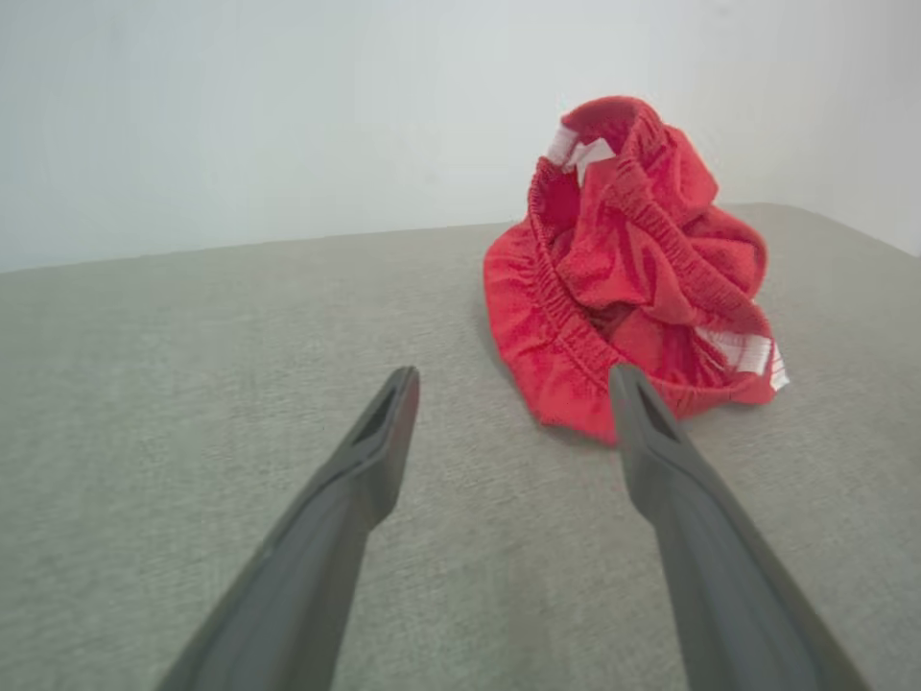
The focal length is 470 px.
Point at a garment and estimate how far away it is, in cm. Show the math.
Location: (625, 270)
Opposite edges: (487, 302), (754, 232)
Apparent size = √((754 − 487)² + (302 − 232)²) = 276 px
True size ≈ 13.4 cm
Distance = focal length × true size / apparent size = 470 × 13.4 / 276 = 22.8 cm
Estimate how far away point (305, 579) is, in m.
0.06
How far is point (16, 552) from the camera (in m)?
0.16
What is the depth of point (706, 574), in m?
0.07
